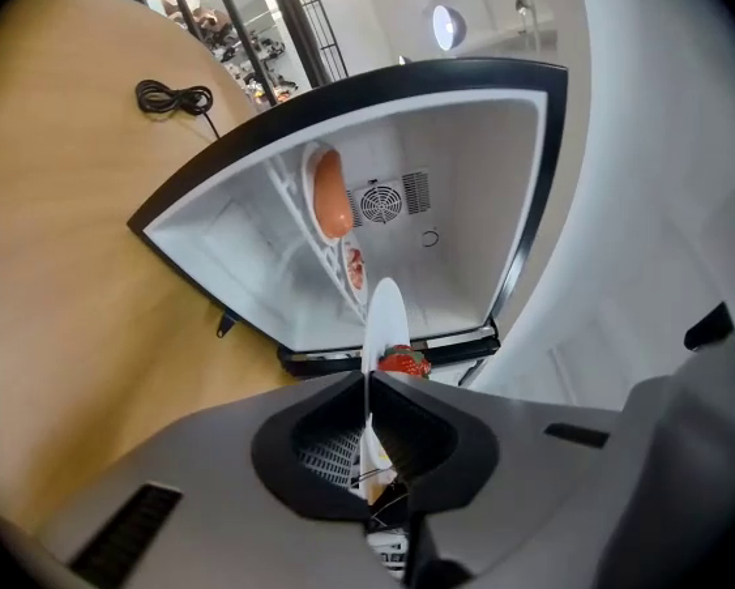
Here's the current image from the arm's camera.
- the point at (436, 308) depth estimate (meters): 0.399
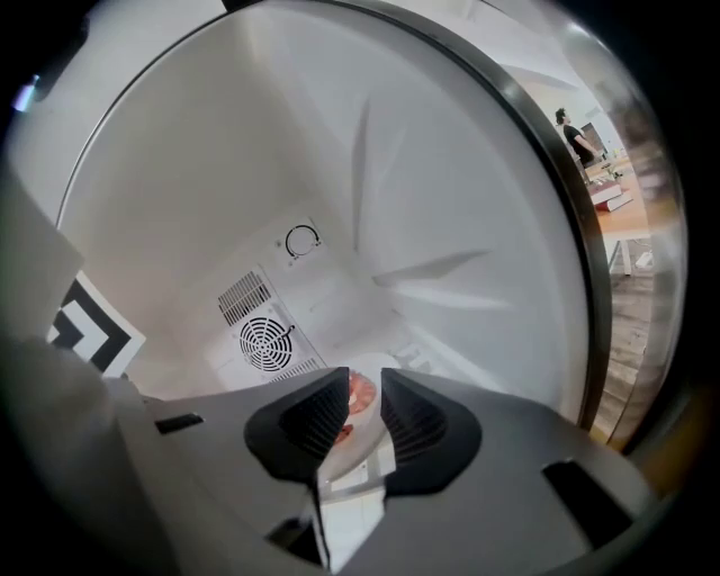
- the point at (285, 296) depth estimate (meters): 0.217
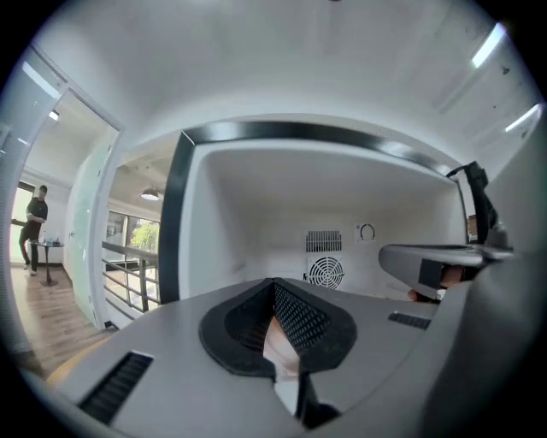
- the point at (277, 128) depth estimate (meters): 0.091
